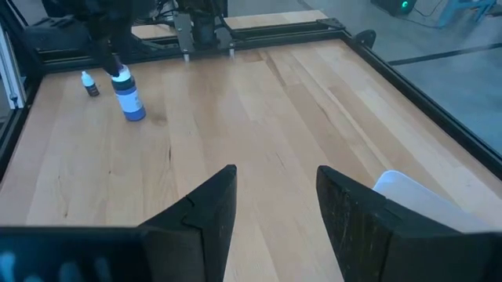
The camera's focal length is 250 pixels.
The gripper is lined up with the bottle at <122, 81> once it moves 20.9 cm to the left and 0.3 cm up.
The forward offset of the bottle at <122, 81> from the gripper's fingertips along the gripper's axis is 30.2 cm.
